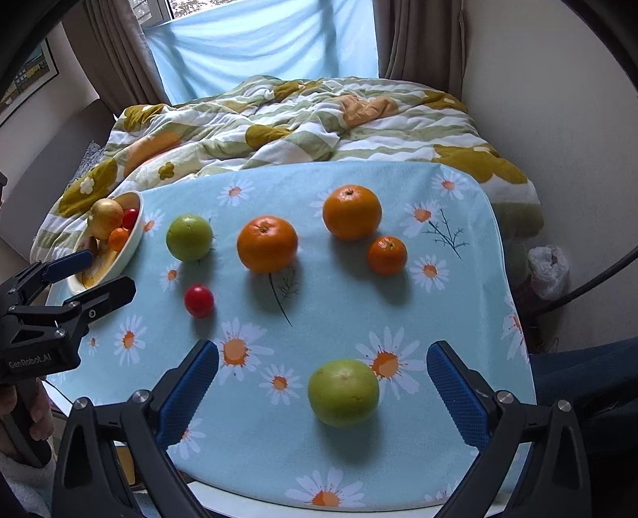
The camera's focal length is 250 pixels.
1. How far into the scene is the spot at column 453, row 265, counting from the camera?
9.0 inches
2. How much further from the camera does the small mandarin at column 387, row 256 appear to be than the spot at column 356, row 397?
2.9 inches
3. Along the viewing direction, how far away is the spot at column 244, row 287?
9.7 inches
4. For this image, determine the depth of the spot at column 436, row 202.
10.9 inches
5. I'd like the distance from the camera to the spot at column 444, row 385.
3.4 inches
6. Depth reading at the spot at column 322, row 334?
8.3 inches
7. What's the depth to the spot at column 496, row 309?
6.8 inches
